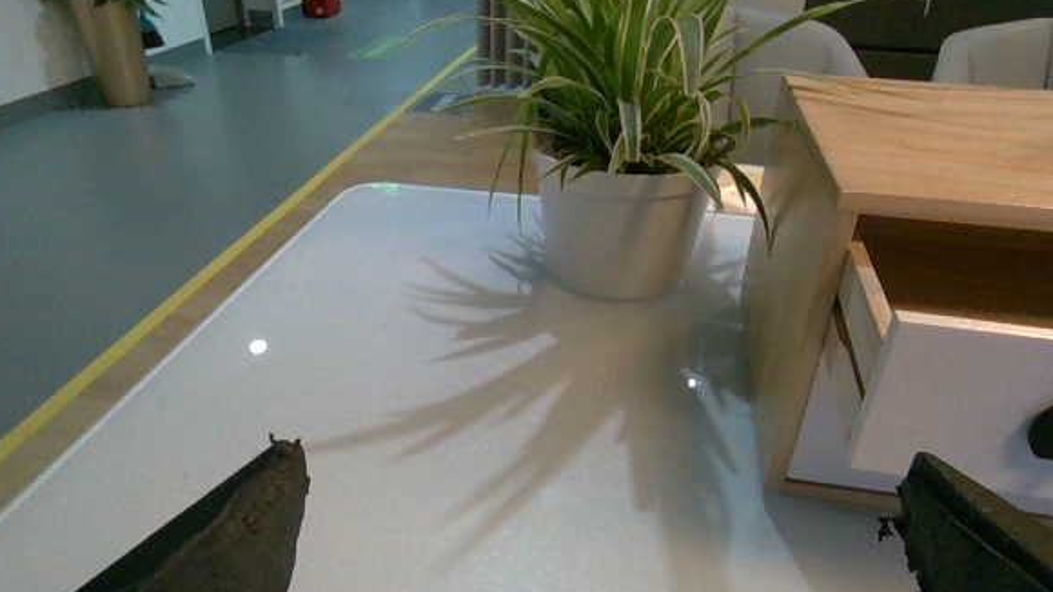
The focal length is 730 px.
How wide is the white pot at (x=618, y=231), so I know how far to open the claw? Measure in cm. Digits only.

14.0

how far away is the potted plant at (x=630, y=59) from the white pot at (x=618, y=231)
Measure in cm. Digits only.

14.5

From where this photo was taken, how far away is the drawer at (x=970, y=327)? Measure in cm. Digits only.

27.6

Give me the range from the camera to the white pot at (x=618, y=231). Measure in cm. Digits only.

63.1

